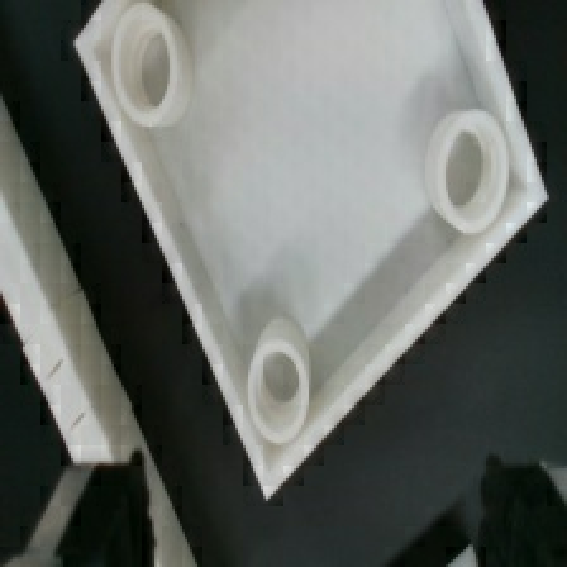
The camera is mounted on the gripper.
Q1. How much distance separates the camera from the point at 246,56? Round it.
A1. 22 centimetres

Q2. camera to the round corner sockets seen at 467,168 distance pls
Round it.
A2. 21 centimetres

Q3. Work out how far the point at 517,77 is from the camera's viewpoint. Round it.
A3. 21 centimetres

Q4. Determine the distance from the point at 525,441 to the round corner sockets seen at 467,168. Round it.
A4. 10 centimetres

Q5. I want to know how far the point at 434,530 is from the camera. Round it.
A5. 24 centimetres

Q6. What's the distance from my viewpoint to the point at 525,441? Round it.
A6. 23 centimetres

